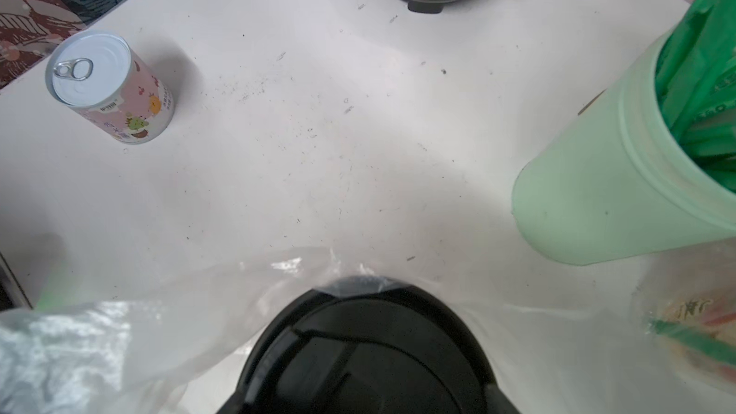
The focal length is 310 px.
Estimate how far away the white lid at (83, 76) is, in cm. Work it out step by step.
Actual size: about 7.0 cm
Endpoints: (67, 103), (111, 34)
Size in pixels = sqrt((111 - 67)^2 + (103 - 34)^2) = 82 px
Distance from the camera = focal length * actual size / size in pixels = 310 * 7.0 / 82 = 26.5 cm
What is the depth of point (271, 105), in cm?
32.9
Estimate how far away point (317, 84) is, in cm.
33.4
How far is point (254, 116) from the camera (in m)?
0.327
